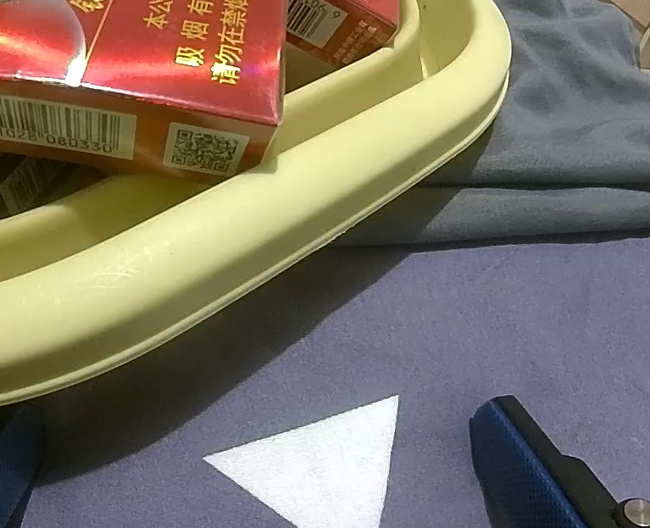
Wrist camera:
Find a basin. Give the pixel, then the depth in centimeters.
(117,319), 6.9 centimetres
Of point (586,211) and point (217,125), which one is farther from the camera?
Point (586,211).
In this picture, how far from the camera is point (97,349)?
The camera is 7.0 centimetres from point (97,349).
If I'm looking through this camera, how far away is the red pack seen at (83,39)?
I'd say 7.0 centimetres.
Is a white triangle in the frame? Return a boolean.
True
